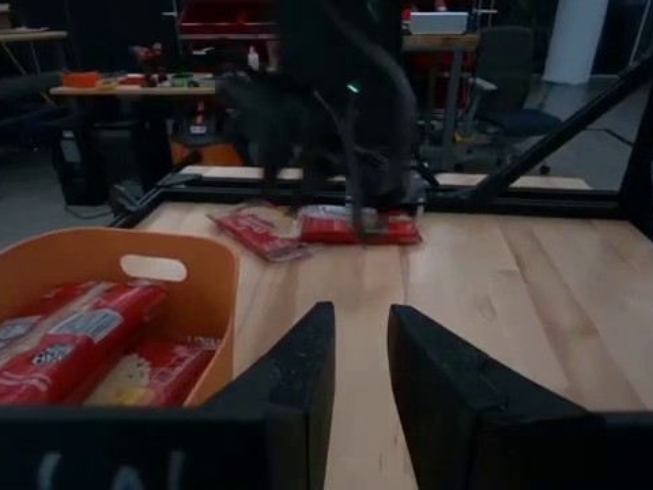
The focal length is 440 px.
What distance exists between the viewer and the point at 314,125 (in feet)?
1.03

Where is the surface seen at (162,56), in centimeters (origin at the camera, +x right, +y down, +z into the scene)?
(-119.6, -137.5, 321.1)

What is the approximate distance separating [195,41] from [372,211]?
343.4 cm

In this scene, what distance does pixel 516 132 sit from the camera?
268.6 cm

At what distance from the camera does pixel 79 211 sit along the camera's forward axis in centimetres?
290.4

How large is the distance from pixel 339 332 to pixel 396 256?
0.545 ft

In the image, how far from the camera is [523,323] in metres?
0.43

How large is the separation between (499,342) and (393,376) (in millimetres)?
347

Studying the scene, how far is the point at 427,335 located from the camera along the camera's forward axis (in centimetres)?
8.5

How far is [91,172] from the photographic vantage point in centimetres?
293.4

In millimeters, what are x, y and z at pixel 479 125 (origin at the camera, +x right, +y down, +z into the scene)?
(1013, -787, 2912)

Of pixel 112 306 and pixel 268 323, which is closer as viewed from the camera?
pixel 112 306

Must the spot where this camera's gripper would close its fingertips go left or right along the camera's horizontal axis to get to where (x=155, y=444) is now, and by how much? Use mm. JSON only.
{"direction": "left", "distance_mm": 24}

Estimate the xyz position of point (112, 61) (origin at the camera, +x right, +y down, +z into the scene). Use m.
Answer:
(-1.876, -1.602, 3.848)

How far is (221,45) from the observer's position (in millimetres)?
3500

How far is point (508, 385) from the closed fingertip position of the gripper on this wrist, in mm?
47

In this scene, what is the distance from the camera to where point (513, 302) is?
1.510ft

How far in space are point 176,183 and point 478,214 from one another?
1.660 feet

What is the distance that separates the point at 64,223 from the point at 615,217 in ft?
9.71

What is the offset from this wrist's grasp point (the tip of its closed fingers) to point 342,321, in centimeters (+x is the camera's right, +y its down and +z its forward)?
(0.5, 5.5, 32.3)

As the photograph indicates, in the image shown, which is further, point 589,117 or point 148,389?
point 589,117

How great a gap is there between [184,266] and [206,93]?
2707 mm

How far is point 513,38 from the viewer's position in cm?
267.9

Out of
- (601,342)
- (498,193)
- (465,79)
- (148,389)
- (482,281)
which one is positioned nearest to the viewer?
(148,389)

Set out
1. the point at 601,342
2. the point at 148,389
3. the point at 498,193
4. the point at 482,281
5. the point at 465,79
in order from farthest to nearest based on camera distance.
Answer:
the point at 465,79 > the point at 498,193 > the point at 482,281 > the point at 601,342 > the point at 148,389

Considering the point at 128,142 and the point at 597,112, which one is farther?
the point at 128,142

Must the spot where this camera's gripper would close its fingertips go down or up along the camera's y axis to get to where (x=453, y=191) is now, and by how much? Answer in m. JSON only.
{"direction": "up", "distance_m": 0.103}
